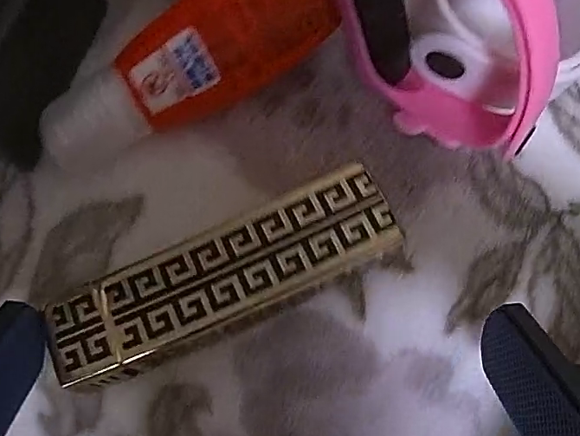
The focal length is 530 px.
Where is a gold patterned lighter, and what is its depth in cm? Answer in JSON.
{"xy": [151, 311], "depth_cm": 10.7}
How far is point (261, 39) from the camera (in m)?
0.119
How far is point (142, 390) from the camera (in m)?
0.114
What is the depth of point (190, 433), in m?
0.111
